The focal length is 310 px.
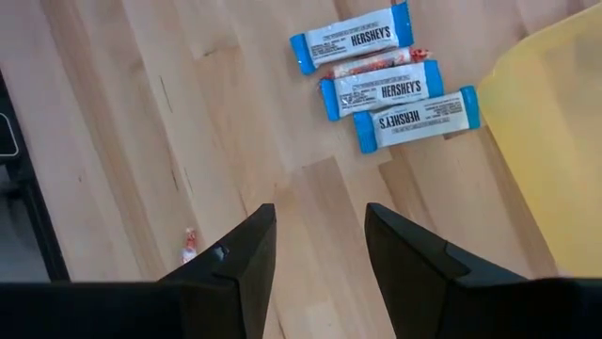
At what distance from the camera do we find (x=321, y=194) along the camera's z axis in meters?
0.26

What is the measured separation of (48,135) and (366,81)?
29.9 centimetres

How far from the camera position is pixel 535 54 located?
0.23m

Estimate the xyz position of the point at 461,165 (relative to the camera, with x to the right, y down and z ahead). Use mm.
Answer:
(129, -2, 243)

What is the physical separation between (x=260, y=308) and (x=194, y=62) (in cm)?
24.7

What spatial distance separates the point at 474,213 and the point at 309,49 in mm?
186

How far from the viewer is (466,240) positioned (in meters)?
0.24

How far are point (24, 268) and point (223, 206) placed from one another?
211 millimetres

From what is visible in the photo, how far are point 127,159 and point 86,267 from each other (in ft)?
0.36

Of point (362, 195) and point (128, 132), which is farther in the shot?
point (128, 132)

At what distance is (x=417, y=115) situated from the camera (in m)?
0.24

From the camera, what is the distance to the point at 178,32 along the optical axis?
273 mm

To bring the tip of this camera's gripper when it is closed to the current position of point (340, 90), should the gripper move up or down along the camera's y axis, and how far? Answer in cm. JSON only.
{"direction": "up", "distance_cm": 8.0}

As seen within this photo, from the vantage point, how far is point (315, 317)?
25.9cm

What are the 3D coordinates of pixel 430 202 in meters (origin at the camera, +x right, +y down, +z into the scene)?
(0.106, 0.028, 0.247)

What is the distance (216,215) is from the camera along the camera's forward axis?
10.61 inches

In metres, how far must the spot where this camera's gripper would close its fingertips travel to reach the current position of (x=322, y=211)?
0.15

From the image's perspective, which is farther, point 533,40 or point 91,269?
point 91,269

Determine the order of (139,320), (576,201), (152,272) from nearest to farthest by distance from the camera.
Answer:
(139,320) < (576,201) < (152,272)

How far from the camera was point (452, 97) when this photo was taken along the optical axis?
235mm

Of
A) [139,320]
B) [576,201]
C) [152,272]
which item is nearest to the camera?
[139,320]

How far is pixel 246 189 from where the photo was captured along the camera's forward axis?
266 mm

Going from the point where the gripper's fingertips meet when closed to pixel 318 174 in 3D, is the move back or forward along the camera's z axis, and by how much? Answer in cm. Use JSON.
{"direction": "forward", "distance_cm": 14.9}

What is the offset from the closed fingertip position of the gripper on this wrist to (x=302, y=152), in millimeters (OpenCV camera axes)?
(-8, -32, 151)

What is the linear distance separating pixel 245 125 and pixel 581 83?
0.870 feet

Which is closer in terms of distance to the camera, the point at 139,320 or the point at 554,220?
the point at 139,320

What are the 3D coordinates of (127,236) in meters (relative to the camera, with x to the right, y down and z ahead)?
(-0.159, 0.063, 0.281)
